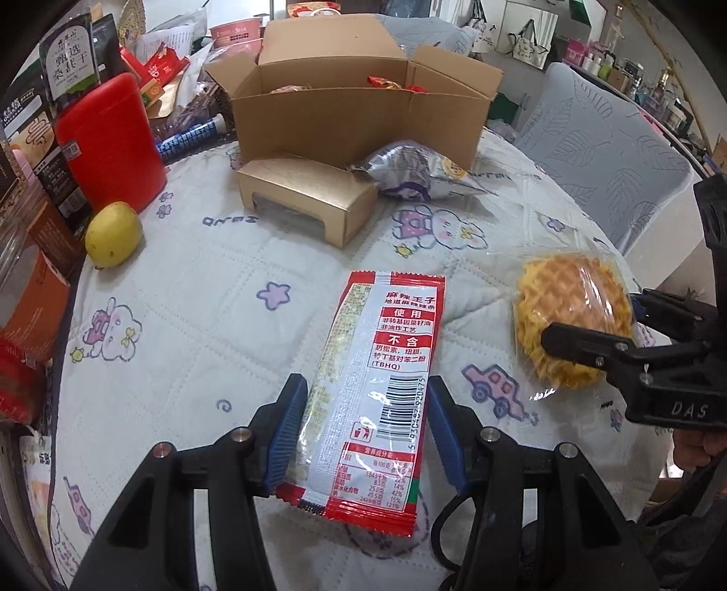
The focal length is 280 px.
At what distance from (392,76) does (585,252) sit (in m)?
0.377

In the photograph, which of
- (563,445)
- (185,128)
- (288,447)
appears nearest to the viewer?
(563,445)

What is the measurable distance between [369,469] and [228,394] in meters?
0.086

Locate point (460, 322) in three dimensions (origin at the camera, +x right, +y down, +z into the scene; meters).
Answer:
(0.061, 0.009, 0.165)

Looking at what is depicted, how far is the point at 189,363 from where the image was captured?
0.141m

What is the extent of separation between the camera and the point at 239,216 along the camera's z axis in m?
0.203

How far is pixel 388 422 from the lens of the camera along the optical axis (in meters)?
0.103

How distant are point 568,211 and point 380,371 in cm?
30.1

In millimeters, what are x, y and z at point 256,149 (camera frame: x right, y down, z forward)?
(-89, -133, 196)

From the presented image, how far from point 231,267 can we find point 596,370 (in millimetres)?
241

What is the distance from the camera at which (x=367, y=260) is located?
0.606 feet

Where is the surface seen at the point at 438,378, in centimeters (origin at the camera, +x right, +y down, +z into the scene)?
(3.2, 3.0, 11.2)

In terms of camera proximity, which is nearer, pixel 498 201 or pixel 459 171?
pixel 459 171

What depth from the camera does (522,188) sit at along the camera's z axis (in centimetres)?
25.2

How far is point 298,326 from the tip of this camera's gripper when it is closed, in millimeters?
51

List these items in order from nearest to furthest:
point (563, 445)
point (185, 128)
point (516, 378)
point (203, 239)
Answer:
point (563, 445) → point (516, 378) → point (203, 239) → point (185, 128)

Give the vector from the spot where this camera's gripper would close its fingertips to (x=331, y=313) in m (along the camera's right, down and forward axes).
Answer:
(-0.018, -0.031, 0.033)

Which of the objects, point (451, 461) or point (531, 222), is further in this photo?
point (531, 222)

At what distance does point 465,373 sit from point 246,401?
4.82 inches

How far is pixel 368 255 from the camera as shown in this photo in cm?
18.8

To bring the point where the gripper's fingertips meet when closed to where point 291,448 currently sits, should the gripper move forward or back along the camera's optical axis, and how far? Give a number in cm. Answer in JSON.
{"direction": "back", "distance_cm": 4.0}

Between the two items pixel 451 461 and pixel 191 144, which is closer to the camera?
pixel 451 461

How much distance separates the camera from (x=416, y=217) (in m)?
0.211

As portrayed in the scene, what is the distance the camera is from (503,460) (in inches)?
2.45

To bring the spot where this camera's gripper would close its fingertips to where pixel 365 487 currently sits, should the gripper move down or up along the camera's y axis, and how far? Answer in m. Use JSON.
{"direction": "down", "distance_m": 0.034}

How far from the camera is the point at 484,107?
195 millimetres
